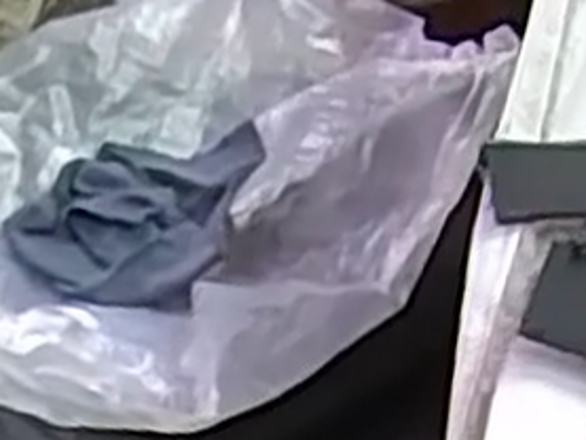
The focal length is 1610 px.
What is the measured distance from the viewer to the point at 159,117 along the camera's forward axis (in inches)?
43.34

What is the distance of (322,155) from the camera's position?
3.292 feet

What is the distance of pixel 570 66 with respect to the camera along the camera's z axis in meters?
0.618

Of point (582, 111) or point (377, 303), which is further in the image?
point (377, 303)

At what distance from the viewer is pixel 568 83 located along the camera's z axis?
61.4 centimetres

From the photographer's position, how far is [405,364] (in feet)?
3.106

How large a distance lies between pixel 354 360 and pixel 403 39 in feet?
0.792

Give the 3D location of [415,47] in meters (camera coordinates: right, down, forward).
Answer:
(0.080, -0.112, 1.038)

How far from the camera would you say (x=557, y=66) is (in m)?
0.617

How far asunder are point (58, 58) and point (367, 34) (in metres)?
0.212

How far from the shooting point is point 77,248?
1022 mm

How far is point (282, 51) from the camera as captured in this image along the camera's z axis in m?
1.132

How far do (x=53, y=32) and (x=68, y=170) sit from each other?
119 mm

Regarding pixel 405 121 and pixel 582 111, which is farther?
pixel 405 121

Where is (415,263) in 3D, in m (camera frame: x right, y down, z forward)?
(0.075, 0.026, 0.980)

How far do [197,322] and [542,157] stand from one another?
15.59 inches

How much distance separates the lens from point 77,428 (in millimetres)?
893

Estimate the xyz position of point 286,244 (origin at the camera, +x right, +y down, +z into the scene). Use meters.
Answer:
(-0.004, 0.015, 1.005)

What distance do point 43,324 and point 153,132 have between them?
30.4 cm

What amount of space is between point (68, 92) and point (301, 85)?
161mm
